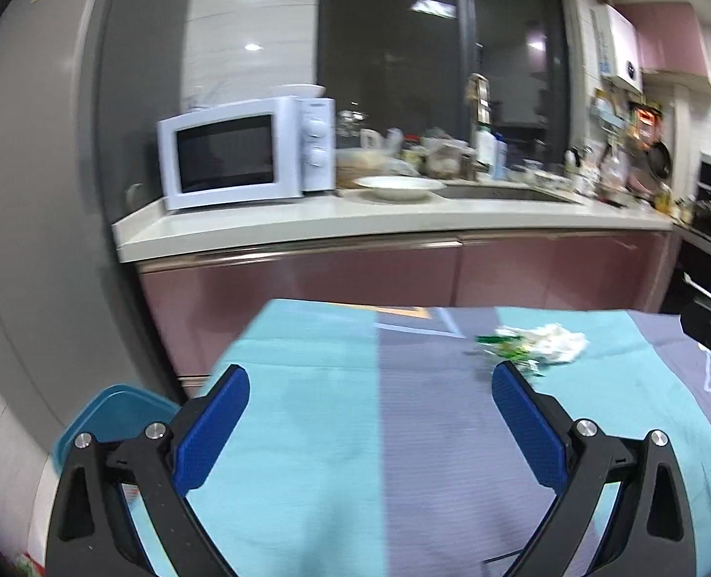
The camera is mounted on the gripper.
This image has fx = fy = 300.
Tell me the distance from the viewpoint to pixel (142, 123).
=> ~54.9 centimeters
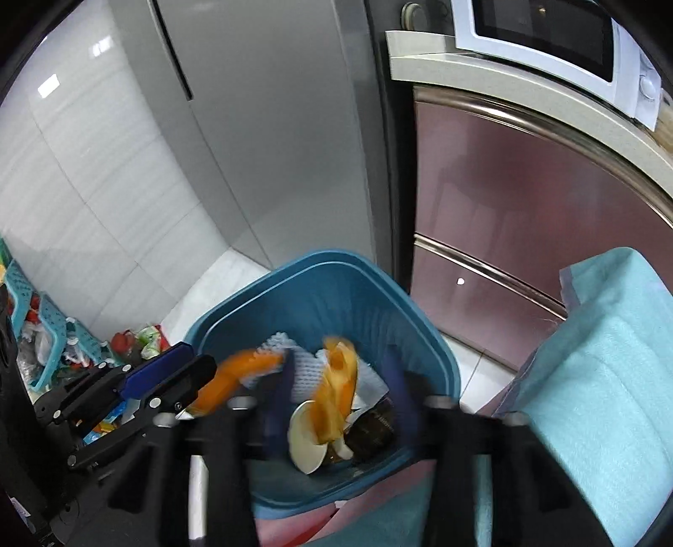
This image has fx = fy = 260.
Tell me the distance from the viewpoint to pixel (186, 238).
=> ~107.2 centimeters
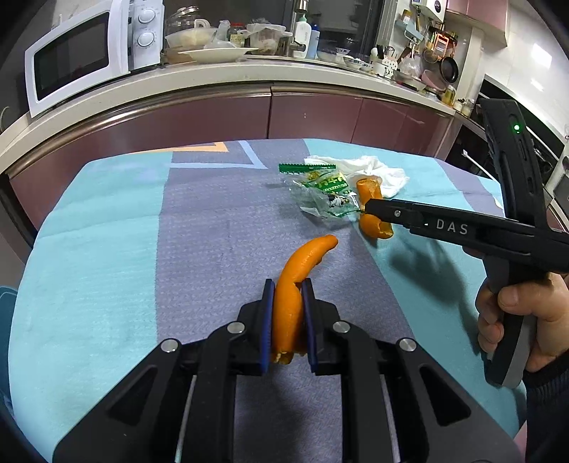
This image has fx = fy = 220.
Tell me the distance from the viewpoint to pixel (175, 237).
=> ~15.6 centimeters
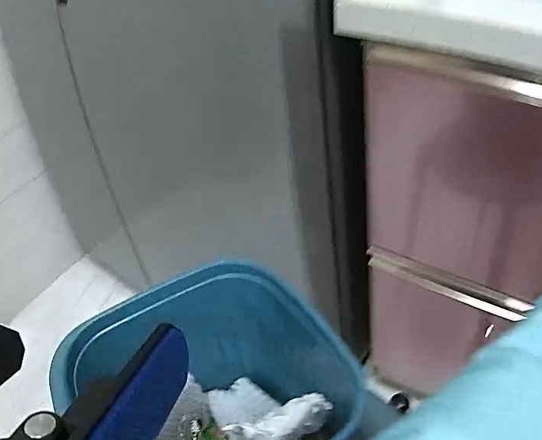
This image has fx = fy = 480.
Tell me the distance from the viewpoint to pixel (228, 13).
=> ~48.4 centimeters
